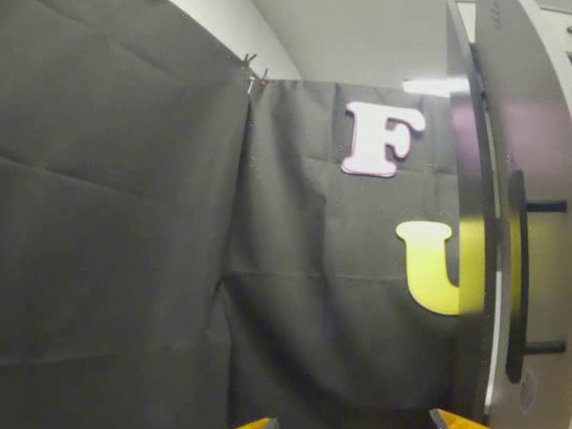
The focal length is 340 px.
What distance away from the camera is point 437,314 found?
802 millimetres

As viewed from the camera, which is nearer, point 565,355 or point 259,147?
point 565,355

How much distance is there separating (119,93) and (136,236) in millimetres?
391

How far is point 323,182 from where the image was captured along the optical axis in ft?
3.42

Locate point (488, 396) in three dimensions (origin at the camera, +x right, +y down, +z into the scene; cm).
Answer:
(25.7, 26.6, 31.4)

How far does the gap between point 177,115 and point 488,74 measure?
0.77m

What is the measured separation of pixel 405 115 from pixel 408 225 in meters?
0.49

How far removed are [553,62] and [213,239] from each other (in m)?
0.91

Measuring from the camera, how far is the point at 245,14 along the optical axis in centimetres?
185.7

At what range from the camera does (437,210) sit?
0.97m

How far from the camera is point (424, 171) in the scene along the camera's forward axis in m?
1.04

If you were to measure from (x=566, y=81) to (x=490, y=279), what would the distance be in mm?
300

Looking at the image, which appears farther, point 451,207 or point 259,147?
point 259,147

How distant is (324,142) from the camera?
110.4cm

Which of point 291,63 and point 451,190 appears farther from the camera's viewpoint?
point 291,63

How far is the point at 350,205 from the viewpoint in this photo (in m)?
1.00

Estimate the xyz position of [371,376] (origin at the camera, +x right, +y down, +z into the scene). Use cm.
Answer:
(22.2, 50.0, 79.1)

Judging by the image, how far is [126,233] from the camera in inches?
27.11

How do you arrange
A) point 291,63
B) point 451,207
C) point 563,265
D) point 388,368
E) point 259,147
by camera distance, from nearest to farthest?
point 563,265, point 388,368, point 451,207, point 259,147, point 291,63

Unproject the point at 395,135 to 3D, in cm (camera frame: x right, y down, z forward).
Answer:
(37.1, -32.2, 109.5)

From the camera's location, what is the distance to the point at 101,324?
0.58 meters

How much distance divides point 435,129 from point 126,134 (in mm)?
1000

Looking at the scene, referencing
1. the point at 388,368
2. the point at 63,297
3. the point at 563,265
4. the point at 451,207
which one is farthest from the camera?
the point at 451,207
